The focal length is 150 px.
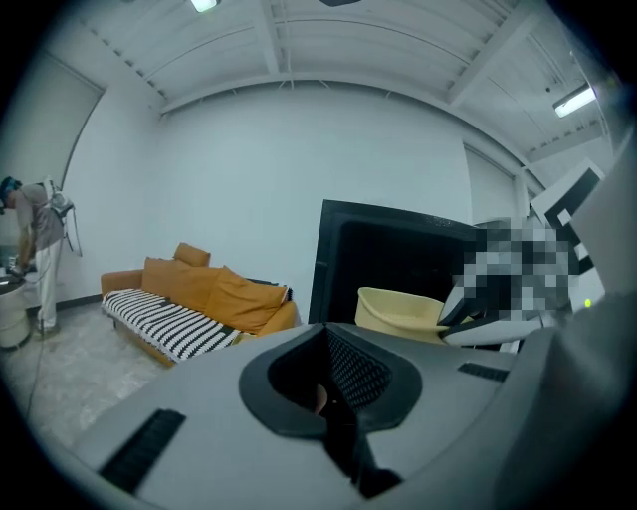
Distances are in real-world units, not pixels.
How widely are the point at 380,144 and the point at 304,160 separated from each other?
2.229 feet

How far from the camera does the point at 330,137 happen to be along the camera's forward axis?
43.36 inches

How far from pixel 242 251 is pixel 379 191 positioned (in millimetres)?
1198

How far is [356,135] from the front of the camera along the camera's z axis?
1093 mm

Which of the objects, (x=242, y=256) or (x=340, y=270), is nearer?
(x=340, y=270)

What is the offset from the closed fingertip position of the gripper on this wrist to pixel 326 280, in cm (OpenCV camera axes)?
(0.1, -0.9, 13.2)

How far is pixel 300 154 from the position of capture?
3.650 feet

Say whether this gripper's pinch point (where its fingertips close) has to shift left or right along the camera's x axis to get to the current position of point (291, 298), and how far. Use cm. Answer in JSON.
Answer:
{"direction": "left", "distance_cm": 24.6}

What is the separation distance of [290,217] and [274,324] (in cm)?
76.2

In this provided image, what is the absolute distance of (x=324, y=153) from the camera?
1.106m

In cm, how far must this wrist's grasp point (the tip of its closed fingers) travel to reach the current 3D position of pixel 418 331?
9.1

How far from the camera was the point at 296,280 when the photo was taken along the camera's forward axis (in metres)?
1.135

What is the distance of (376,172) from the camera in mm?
1090

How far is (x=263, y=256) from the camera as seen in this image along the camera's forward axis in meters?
1.138

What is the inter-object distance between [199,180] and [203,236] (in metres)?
0.568

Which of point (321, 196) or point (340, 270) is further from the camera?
point (321, 196)

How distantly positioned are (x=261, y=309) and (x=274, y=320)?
168mm

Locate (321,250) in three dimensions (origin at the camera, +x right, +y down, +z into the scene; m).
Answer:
(0.001, -0.005, 0.243)

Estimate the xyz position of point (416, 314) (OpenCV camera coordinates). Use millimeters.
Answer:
(169, 109, 232)

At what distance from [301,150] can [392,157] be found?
30.60 inches

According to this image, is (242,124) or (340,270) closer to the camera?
(340,270)

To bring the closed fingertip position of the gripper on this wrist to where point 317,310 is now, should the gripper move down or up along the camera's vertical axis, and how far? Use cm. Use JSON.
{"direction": "down", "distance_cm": 4.2}

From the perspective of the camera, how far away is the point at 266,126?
43.90 inches

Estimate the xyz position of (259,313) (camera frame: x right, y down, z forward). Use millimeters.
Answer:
(-393, 379, 874)

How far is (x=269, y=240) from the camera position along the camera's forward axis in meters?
1.135
